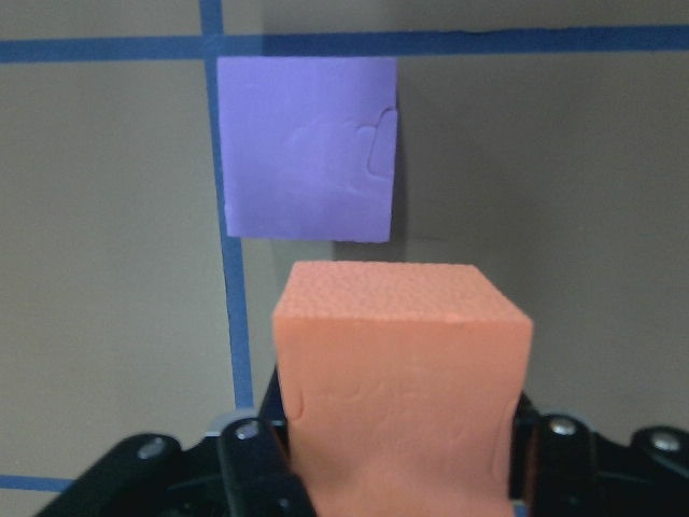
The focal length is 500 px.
Question: width of the purple block seen at (x=309, y=123), in centimetres? Roughly is fine. Format: JSON
Answer: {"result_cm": 6}

Question: Where along the depth axis is the orange block seen at (x=403, y=358), counting from the camera, in centimetres? Roughly is fine. Format: JSON
Answer: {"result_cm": 12}

Question: Estimate the camera's range to the purple block seen at (x=309, y=123). Answer in centimetres. Roughly is fine. Format: JSON
Answer: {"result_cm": 16}

